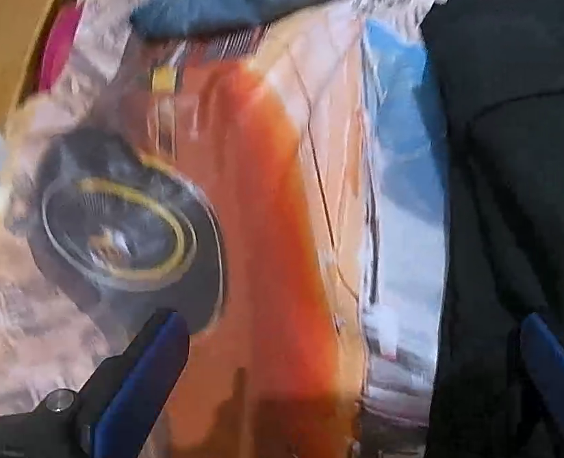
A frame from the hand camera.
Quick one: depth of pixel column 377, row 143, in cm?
20.1 centimeters or so.

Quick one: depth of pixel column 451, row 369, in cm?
12.7 centimeters or so.

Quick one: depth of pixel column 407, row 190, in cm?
17.6 centimeters or so.

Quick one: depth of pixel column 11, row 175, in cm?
23.7 centimeters or so.

